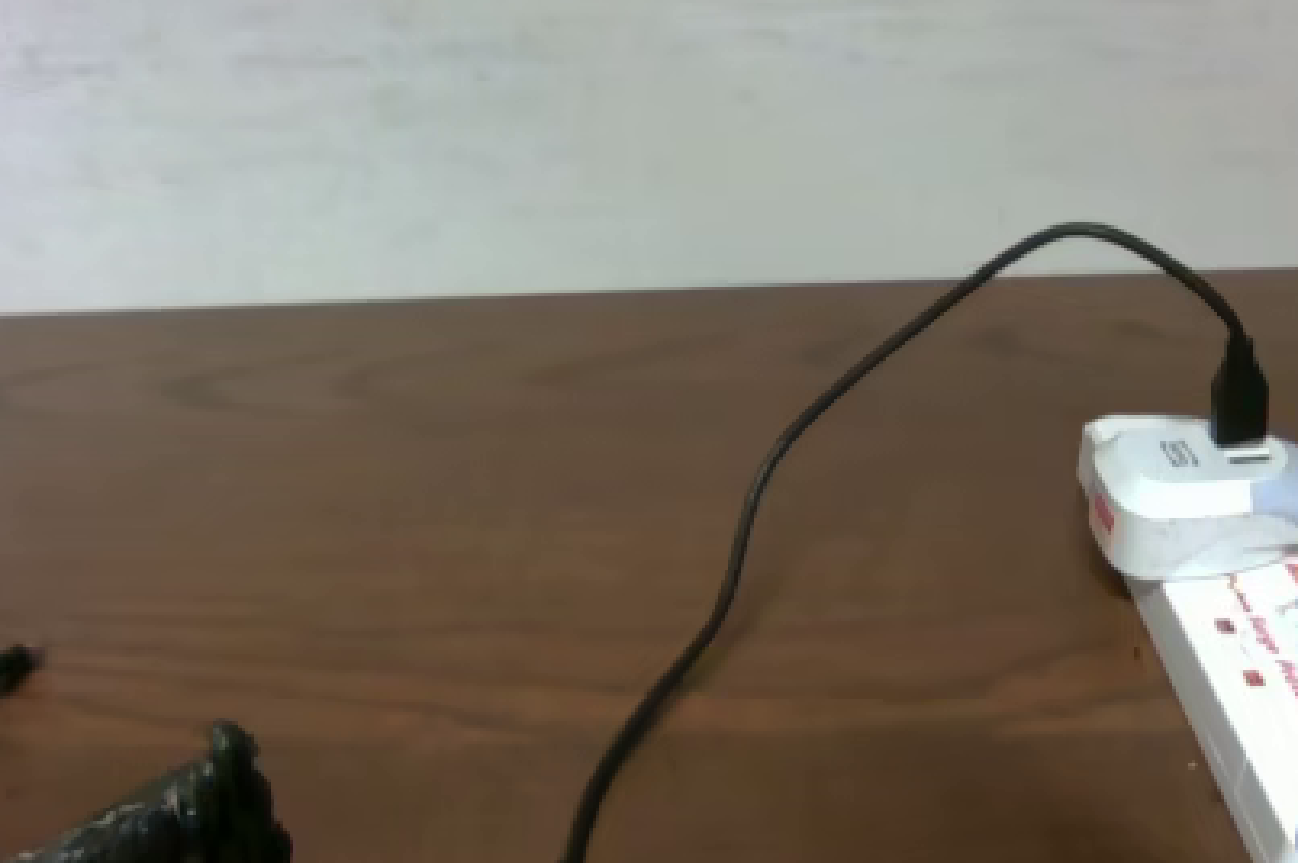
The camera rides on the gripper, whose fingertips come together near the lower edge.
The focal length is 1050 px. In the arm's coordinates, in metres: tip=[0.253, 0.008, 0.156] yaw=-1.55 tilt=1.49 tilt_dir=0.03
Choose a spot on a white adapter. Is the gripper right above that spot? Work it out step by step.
White adapter: at (1206, 513)
Going straight down, the gripper lands: below the picture
Error right in the picture ≈ 0.127 m
Error up in the picture ≈ 0.205 m
Picture right, in the arm's axes = (cos(yaw), sin(yaw)) = (cos(-1.55), sin(-1.55)) = (0.021, -1.000)
Picture up, in the arm's axes = (-sin(yaw), cos(yaw)) = (1.000, 0.021)
Move = error right · picture right + error up · picture up = 0.127 · (0.021, -1.000) + 0.205 · (1.000, 0.021) = (0.208, -0.123) m
New position = tip + move = (0.253, 0.008) + (0.208, -0.123) = (0.461, -0.115) m
Distance to move = √(0.208² + (-0.123)²) = 0.242 m
Lined up (within 0.02 m)? 0.242 ≥ 0.02, so no
